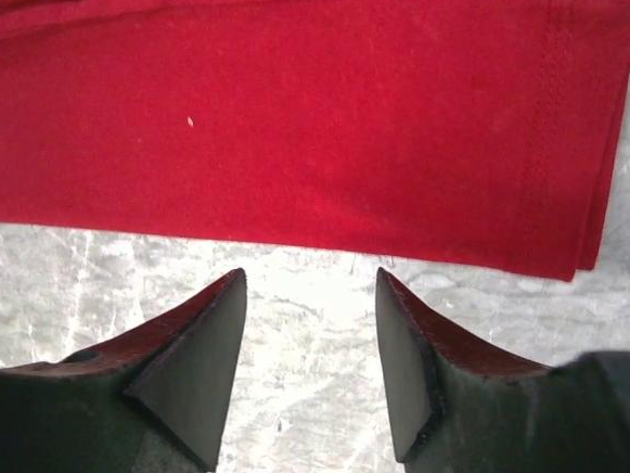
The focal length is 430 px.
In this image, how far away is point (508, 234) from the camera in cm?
17.4

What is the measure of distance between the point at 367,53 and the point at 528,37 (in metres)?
0.059

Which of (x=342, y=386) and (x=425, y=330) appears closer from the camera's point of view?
(x=425, y=330)

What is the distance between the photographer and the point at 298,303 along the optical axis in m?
0.228

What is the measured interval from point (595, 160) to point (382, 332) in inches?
4.11

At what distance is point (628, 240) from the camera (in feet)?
0.536

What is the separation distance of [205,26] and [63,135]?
109 mm

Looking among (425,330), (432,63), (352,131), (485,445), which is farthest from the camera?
(352,131)

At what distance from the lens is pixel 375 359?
22.5 cm

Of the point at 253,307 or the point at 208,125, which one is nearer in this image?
the point at 208,125

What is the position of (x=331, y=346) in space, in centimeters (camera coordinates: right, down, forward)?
(0.9, 6.0, 23.2)

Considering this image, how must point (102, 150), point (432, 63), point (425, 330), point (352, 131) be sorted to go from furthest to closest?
point (102, 150), point (352, 131), point (432, 63), point (425, 330)

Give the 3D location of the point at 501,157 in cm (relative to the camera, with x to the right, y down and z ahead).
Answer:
(7.4, -3.1, 16.5)

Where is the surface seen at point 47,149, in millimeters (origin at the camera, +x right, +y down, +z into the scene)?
(-152, -50, 242)

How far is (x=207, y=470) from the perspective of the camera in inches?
4.08

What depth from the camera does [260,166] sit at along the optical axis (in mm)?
202

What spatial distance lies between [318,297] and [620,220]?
5.43 inches

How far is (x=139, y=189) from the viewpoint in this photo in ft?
0.759

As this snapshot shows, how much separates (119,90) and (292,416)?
0.207 meters

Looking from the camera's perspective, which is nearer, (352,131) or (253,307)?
(352,131)

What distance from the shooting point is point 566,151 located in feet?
0.510

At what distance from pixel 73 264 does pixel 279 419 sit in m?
0.165

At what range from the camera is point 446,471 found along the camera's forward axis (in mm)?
68
